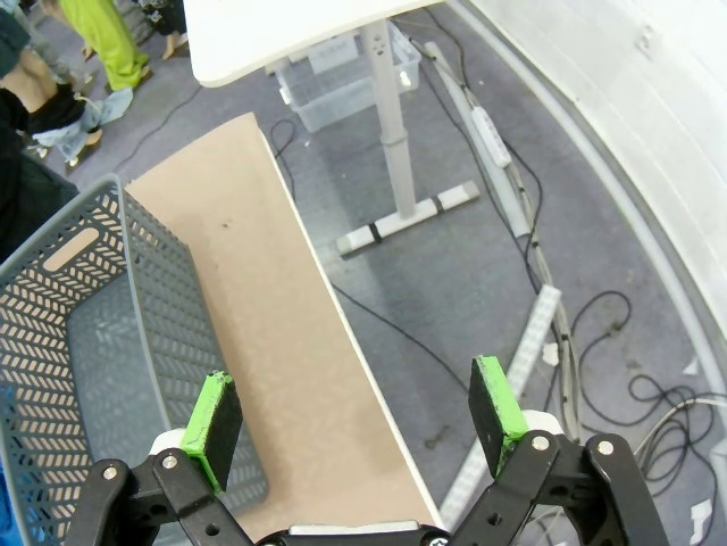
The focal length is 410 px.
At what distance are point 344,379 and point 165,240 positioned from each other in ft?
0.669

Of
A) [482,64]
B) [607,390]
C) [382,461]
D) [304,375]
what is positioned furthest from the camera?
[482,64]

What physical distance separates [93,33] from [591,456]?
237.7 centimetres

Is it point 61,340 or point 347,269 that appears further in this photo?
point 347,269

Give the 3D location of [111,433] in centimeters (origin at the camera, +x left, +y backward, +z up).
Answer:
(26.4, -35.7, -15.8)

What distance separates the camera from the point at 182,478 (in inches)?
3.17

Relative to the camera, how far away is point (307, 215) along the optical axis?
1447 mm

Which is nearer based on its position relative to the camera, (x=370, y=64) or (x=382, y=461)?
(x=382, y=461)

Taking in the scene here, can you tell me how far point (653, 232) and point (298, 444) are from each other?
1.396 meters

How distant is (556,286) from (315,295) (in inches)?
42.47

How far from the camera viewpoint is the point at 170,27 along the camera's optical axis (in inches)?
71.35

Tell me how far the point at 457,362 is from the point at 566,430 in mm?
402

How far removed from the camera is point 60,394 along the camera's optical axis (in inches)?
14.00

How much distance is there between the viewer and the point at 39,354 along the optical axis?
1.141ft

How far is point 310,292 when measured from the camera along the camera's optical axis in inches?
14.36

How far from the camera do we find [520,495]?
73 mm

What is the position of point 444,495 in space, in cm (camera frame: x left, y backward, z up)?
(-24.3, -109.3, -62.4)

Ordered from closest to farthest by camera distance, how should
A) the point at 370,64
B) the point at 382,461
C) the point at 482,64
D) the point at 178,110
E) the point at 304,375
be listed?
the point at 382,461
the point at 304,375
the point at 370,64
the point at 482,64
the point at 178,110

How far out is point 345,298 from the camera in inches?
52.34

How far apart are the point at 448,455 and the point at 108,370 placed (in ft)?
3.288

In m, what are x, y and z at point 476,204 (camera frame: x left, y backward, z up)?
(-0.388, -1.352, 0.272)

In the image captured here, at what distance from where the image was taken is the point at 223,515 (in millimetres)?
72

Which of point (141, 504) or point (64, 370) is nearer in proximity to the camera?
point (141, 504)
